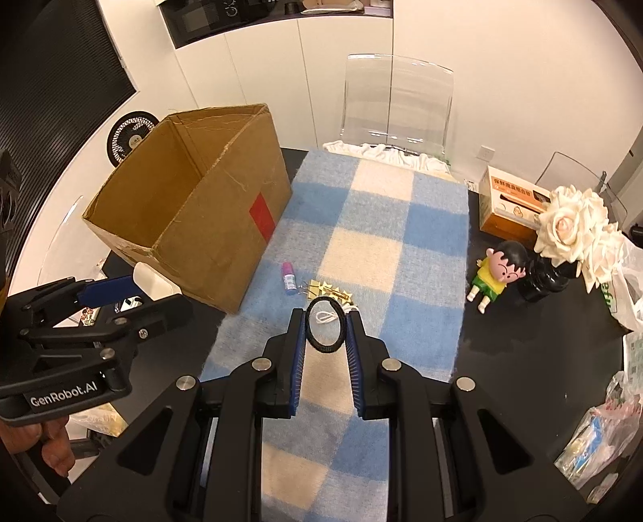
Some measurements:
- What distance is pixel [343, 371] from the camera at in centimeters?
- 35.1cm.
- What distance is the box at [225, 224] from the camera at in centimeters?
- 32.0cm.
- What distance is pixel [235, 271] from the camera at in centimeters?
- 37.3cm.
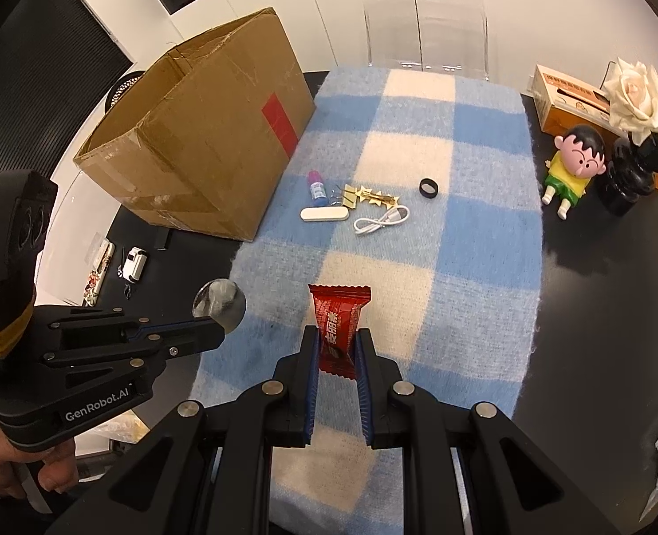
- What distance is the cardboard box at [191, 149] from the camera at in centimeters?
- 23.1cm.
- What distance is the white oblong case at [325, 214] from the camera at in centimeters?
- 34.8cm.
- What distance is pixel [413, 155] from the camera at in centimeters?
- 35.3cm.
